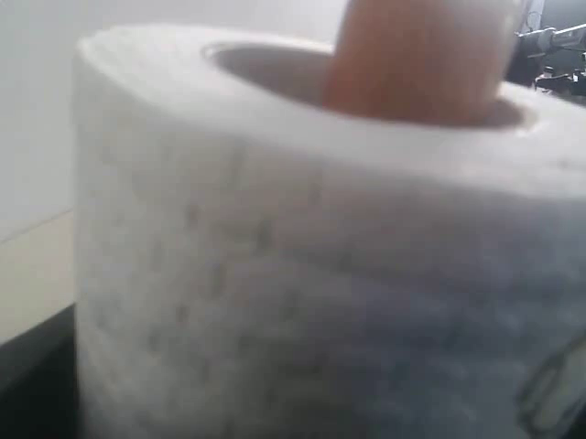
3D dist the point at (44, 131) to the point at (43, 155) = 2.6 centimetres
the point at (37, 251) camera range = 47.0 centimetres
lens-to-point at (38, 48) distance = 42.8 centimetres
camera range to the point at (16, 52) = 40.9 centimetres
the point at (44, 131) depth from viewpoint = 46.7 centimetres
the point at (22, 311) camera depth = 40.0 centimetres
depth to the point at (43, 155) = 47.7 centimetres
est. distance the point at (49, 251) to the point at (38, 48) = 20.3 centimetres
